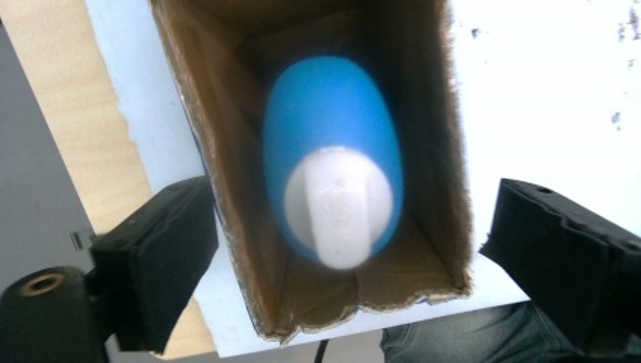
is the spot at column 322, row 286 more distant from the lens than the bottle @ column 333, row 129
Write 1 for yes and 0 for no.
1

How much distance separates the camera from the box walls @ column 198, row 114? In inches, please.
approx. 4.8 inches

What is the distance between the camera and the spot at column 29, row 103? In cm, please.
approx. 93.8 centimetres

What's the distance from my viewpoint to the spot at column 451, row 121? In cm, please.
approx. 12.2 centimetres

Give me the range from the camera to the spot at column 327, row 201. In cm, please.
approx. 9.0 centimetres

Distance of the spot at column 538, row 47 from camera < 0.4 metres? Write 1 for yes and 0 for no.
1

